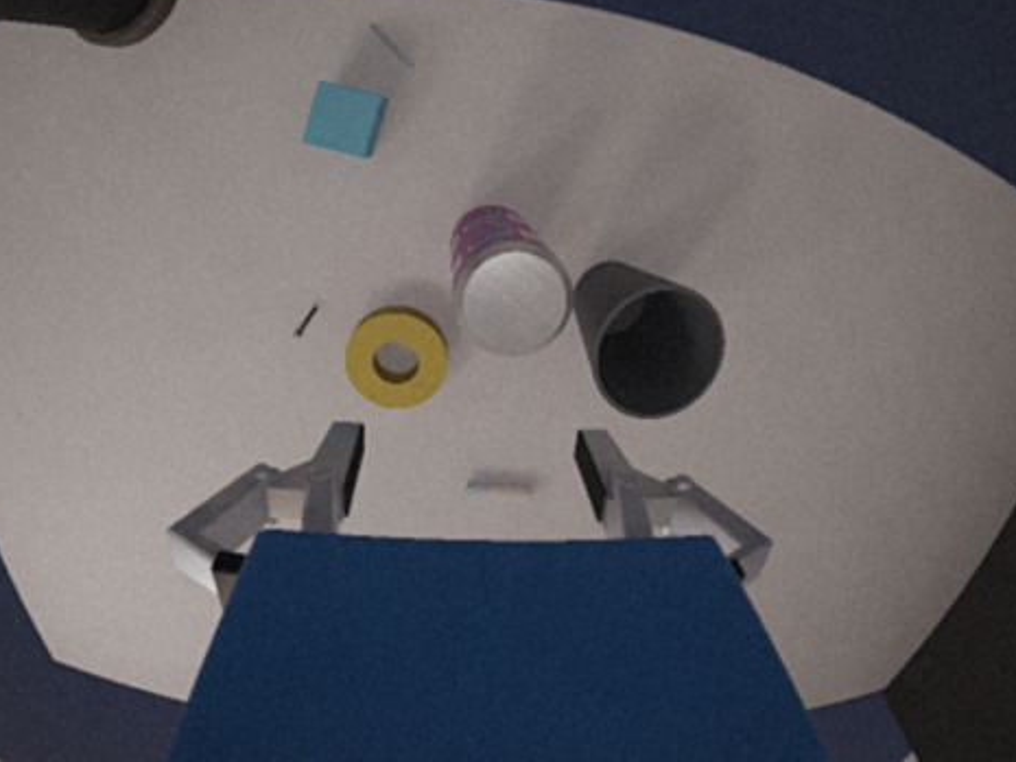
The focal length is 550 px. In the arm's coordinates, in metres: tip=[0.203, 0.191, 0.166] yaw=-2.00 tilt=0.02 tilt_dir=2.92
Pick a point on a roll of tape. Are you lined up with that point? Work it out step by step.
Roll of tape: at (387, 381)
Going straight down, the gripper lands at: (462, 329)
Offset right in the picture ≈ -0.044 m
Offset up in the picture ≈ -0.081 m
Picture right, in the arm's axes = (cos(yaw), sin(yaw)) = (cos(-2.00), sin(-2.00)) = (-0.416, -0.909)
Picture up, in the arm's axes = (-sin(yaw), cos(yaw)) = (0.909, -0.416)
Move = offset right × picture right + offset up × picture up = -0.044 × (-0.416, -0.909) + (-0.081) × (0.909, -0.416) = (-0.055, 0.074) m
Goal = tip + move = (0.203, 0.191) + (-0.055, 0.074) = (0.148, 0.265) m
Length of the move = √((-0.055)² + 0.074²) = 0.092 m
Lined up (within 0.02 m)? 0.092 ≥ 0.02, so no
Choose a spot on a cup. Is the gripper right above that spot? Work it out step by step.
Cup: at (647, 339)
Going straight down, the gripper lands at: (462, 329)
Offset right in the picture ≈ 0.129 m
Offset up in the picture ≈ -0.038 m
Picture right, in the arm's axes = (cos(yaw), sin(yaw)) = (cos(-2.00), sin(-2.00)) = (-0.416, -0.909)
Picture up, in the arm's axes = (-sin(yaw), cos(yaw)) = (0.909, -0.416)
Move = offset right × picture right + offset up × picture up = 0.129 × (-0.416, -0.909) + (-0.038) × (0.909, -0.416) = (-0.088, -0.101) m
Goal = tip + move = (0.203, 0.191) + (-0.088, -0.101) = (0.115, 0.090) m
Length of the move = √((-0.088)² + (-0.101)²) = 0.134 m
Lined up (within 0.02 m)? 0.134 ≥ 0.02, so no
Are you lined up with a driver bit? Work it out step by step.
Driver bit: at (392, 44)
Going straight down, the gripper lands at: (462, 329)
Offset right in the picture ≈ -0.044 m
Offset up in the picture ≈ 0.142 m
Picture right, in the arm's axes = (cos(yaw), sin(yaw)) = (cos(-2.00), sin(-2.00)) = (-0.416, -0.909)
Picture up, in the arm's axes = (-sin(yaw), cos(yaw)) = (0.909, -0.416)
Move = offset right × picture right + offset up × picture up = -0.044 × (-0.416, -0.909) + 0.142 × (0.909, -0.416) = (0.147, -0.019) m
Goal = tip + move = (0.203, 0.191) + (0.147, -0.019) = (0.350, 0.172) m
Length of the move = √(0.147² + (-0.019)²) = 0.148 m
Lined up (within 0.02 m)? 0.148 ≥ 0.02, so no
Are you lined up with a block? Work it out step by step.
Block: at (346, 118)
Going straight down, the gripper lands at: (462, 329)
Offset right in the picture ≈ -0.067 m
Offset up in the picture ≈ 0.093 m
Picture right, in the arm's axes = (cos(yaw), sin(yaw)) = (cos(-2.00), sin(-2.00)) = (-0.416, -0.909)
Picture up, in the arm's axes = (-sin(yaw), cos(yaw)) = (0.909, -0.416)
Move = offset right × picture right + offset up × picture up = -0.067 × (-0.416, -0.909) + 0.093 × (0.909, -0.416) = (0.112, 0.022) m
Goal = tip + move = (0.203, 0.191) + (0.112, 0.022) = (0.315, 0.213) m
Length of the move = √(0.112² + 0.022²) = 0.114 m
Lined up (within 0.02 m)? 0.114 ≥ 0.02, so no
